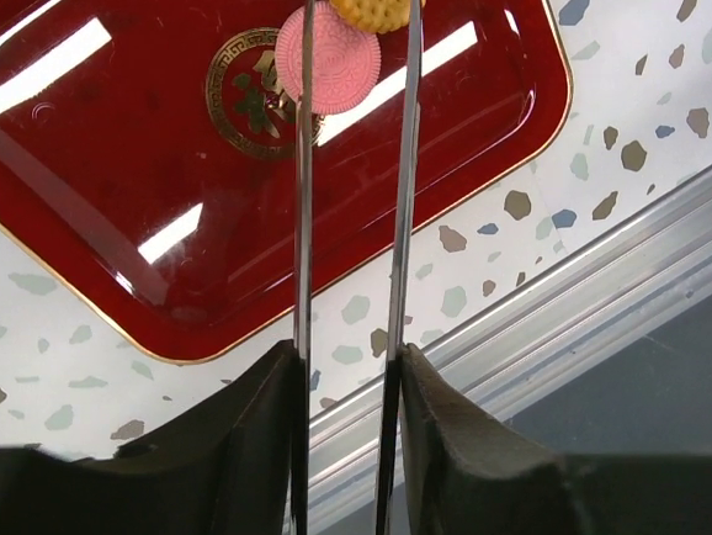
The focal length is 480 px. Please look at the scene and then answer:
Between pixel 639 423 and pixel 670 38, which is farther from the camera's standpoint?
pixel 639 423

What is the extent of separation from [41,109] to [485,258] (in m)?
0.223

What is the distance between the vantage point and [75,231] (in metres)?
0.221

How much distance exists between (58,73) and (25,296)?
10.7cm

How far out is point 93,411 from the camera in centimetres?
26.9

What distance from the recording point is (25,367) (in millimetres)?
250

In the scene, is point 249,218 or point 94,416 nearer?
point 249,218

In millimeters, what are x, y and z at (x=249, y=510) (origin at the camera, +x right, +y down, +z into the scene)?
(-15, 35, 70)

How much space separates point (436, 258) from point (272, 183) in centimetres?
9.8

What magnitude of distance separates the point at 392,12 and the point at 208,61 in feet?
0.254

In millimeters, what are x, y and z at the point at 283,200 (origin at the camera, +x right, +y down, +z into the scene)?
(-34, -32, 233)

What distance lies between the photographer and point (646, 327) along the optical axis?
315 millimetres

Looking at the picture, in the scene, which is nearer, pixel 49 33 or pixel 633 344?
pixel 49 33

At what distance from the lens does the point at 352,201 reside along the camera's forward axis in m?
0.240

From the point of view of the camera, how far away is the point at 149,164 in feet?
0.705

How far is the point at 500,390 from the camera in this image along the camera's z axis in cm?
31.7

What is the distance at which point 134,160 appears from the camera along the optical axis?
213 millimetres

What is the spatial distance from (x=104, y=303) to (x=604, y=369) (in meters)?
0.310

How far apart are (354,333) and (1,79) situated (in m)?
0.197

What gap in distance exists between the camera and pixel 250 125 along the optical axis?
0.703 ft

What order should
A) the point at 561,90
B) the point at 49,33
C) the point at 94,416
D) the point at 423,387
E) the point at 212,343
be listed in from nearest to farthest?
the point at 423,387 < the point at 49,33 < the point at 561,90 < the point at 212,343 < the point at 94,416

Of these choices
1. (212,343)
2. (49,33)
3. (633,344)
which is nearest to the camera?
(49,33)

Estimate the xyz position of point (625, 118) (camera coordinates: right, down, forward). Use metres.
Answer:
(0.143, -0.079, 0.248)
